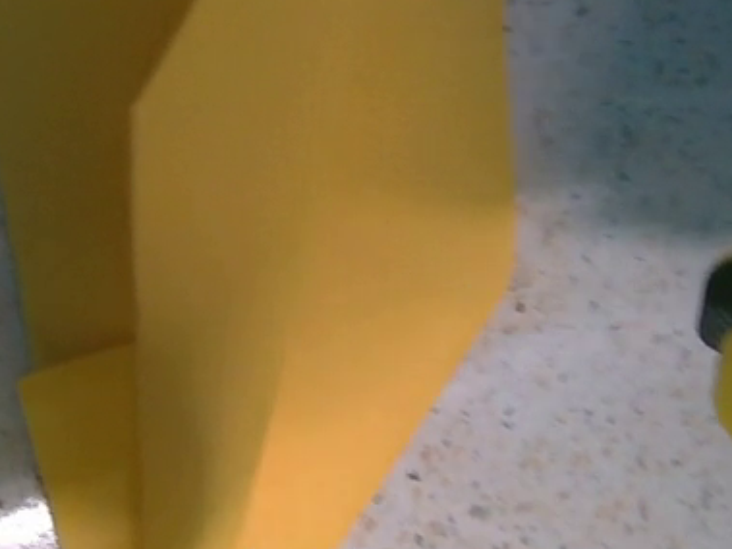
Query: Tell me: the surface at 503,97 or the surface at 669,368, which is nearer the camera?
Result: The surface at 503,97
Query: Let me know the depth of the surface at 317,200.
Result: Roughly 12.8 cm
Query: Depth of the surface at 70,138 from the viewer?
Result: Roughly 10.4 cm
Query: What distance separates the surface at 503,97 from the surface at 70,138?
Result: Roughly 8.1 cm
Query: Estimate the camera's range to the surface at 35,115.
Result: Roughly 10.0 cm
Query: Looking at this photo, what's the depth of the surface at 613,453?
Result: Roughly 18.3 cm
